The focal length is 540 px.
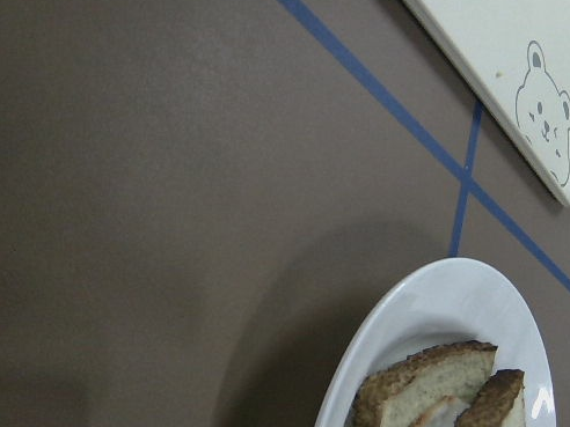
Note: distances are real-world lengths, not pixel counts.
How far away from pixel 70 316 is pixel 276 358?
8.6cm

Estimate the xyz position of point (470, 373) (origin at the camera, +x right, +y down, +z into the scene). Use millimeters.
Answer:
(94, 81, 268)

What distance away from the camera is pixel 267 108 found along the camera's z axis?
22.4 centimetres

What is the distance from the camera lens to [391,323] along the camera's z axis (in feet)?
0.745

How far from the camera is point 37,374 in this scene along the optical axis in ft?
0.513

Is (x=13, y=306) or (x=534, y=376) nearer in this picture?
(x=13, y=306)

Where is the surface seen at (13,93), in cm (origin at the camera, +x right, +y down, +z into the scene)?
(-7.7, -3.4, 15.7)

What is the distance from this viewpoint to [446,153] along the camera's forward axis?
0.325m

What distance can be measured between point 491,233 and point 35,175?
0.293 meters

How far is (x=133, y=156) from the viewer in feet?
0.596

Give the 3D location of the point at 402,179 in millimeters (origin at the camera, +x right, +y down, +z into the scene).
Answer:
(64, -18, 290)

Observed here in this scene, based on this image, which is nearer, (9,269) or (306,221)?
(9,269)

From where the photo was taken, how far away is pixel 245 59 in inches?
8.57

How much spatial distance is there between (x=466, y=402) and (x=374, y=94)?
0.533ft

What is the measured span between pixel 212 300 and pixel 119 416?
0.161 feet

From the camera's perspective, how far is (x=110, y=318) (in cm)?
17.2

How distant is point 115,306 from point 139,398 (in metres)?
0.032

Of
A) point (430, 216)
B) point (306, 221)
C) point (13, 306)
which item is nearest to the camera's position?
point (13, 306)

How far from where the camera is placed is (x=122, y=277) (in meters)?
0.176

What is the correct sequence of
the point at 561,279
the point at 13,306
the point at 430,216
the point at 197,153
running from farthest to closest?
the point at 561,279 → the point at 430,216 → the point at 197,153 → the point at 13,306

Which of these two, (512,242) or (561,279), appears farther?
(561,279)

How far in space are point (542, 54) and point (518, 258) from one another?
0.597 ft

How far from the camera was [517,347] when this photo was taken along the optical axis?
309 mm
